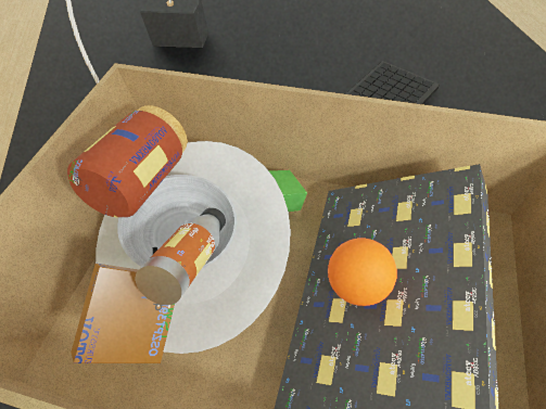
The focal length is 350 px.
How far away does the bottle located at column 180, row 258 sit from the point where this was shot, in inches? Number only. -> 12.7
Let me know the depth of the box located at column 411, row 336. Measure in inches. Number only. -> 12.4
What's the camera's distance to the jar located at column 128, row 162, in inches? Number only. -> 14.3
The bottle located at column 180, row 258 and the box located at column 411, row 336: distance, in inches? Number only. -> 8.9
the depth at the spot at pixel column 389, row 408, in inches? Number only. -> 11.4
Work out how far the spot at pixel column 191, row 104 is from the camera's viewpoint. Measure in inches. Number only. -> 20.5
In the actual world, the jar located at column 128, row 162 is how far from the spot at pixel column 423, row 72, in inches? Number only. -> 24.7
